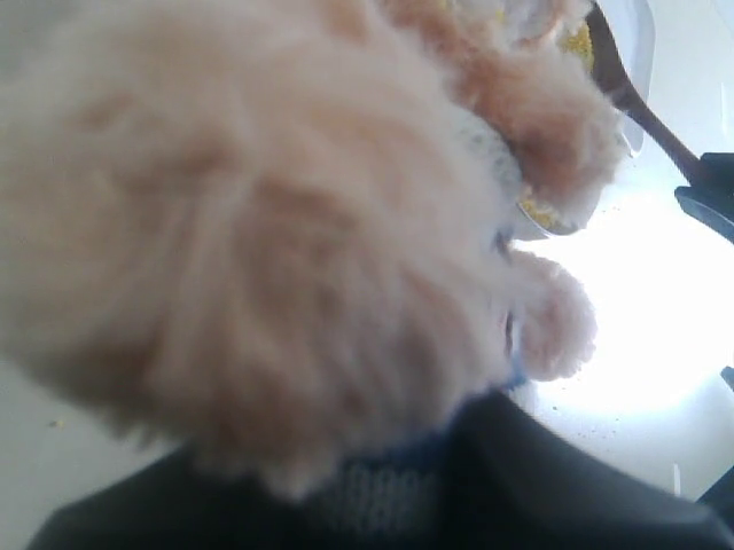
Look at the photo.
The surface at (651, 430) lies at roughly 52 cm from the camera.
Of the surface at (613, 370) and the surface at (648, 233), the one sitting further away is the surface at (648, 233).
Compared with the surface at (594, 415), the surface at (664, 471) is farther from the lens by 10 cm.
In camera coordinates, the surface at (677, 434) has a depth of 57 cm.
The estimated depth of the surface at (656, 277) from the camera is 57 cm.
